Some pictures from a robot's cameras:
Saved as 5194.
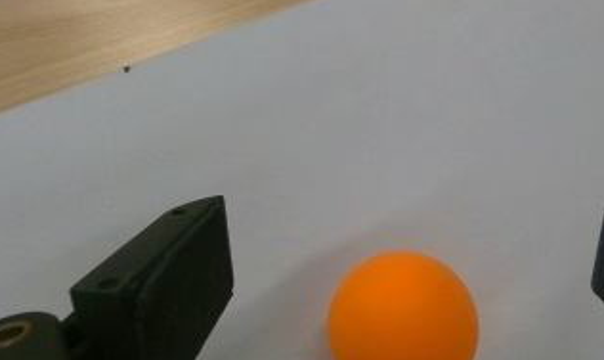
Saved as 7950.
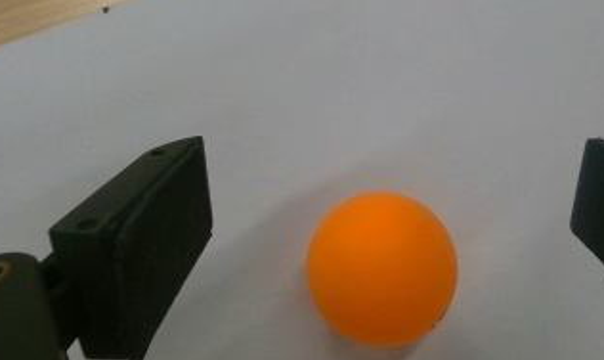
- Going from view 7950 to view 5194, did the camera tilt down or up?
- up
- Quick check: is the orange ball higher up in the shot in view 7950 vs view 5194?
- yes
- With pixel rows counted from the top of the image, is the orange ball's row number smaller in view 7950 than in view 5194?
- yes
